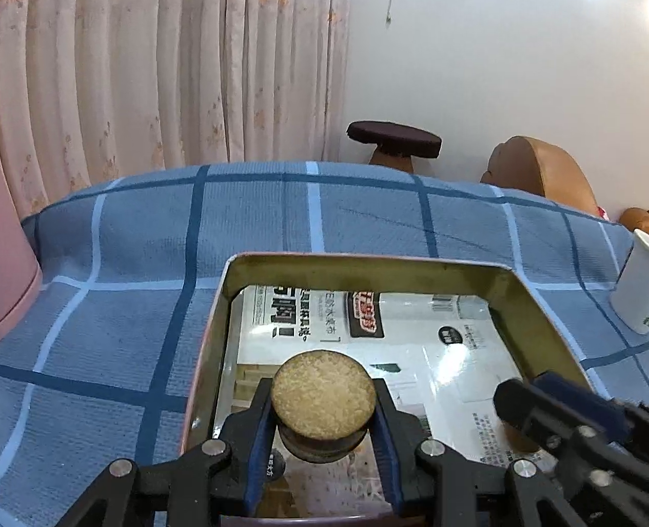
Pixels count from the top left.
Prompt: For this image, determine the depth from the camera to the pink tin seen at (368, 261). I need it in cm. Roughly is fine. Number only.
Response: 20

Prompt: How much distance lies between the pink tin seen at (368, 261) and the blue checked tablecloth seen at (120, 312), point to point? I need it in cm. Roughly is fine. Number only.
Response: 19

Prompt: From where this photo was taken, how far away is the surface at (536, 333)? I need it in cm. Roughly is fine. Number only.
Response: 17

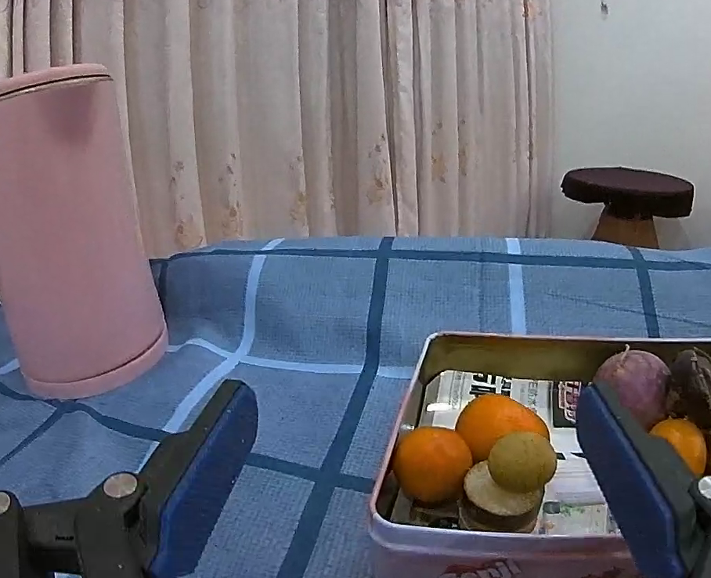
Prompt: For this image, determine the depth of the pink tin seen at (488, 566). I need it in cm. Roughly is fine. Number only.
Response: 14

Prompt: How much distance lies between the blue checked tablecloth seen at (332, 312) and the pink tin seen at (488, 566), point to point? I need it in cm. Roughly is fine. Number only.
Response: 24

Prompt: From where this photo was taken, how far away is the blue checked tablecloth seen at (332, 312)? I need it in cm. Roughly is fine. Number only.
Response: 36

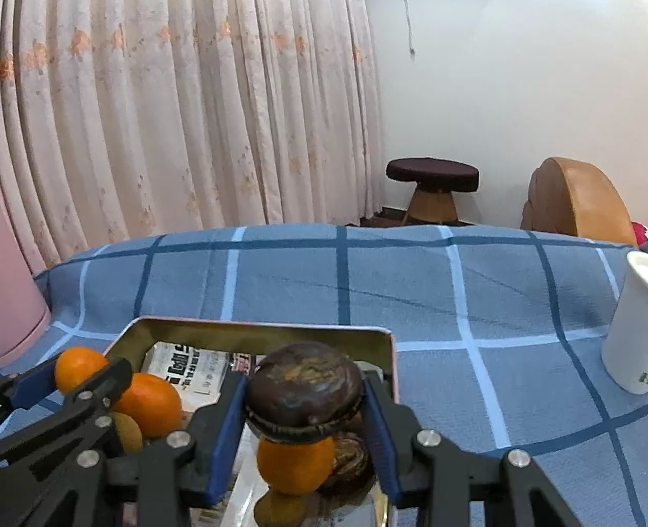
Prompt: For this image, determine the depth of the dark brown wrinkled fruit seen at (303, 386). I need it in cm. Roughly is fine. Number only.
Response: 10

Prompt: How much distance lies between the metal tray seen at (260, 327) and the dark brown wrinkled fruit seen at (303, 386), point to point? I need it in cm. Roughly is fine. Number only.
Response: 11

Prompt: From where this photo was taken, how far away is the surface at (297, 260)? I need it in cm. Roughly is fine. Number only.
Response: 29

